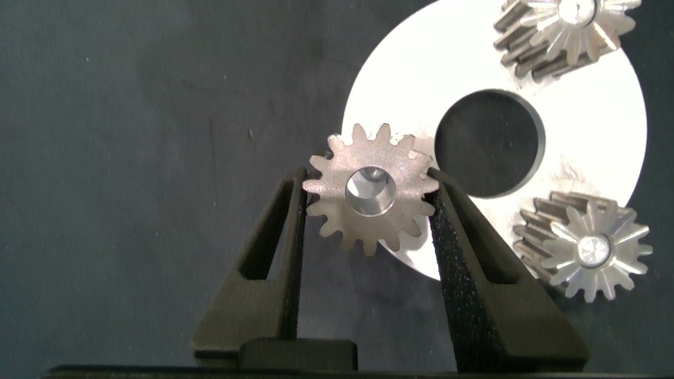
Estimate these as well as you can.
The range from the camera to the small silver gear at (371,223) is 4.2 inches.
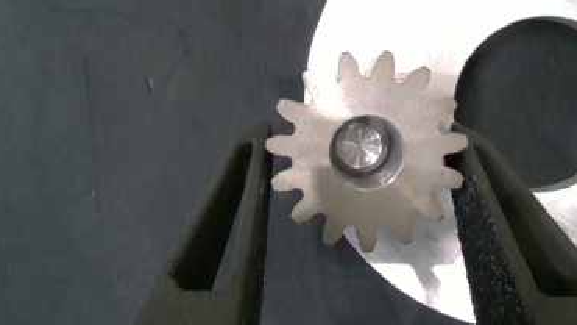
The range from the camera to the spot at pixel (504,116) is 6.0 inches.
